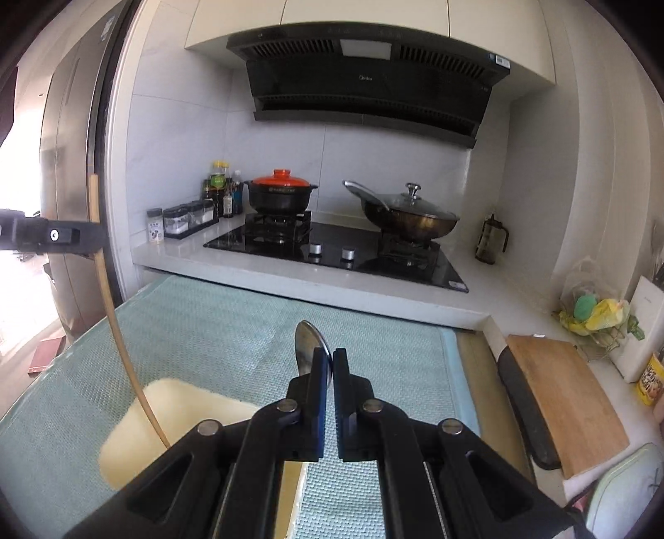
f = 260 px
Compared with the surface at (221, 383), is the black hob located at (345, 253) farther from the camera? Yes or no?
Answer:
yes
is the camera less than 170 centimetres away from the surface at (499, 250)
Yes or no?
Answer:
yes
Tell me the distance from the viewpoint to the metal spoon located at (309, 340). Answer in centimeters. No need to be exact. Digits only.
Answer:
13
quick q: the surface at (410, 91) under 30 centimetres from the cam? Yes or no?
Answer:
no
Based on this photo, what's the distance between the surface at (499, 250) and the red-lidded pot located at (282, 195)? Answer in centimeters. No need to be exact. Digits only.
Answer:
81
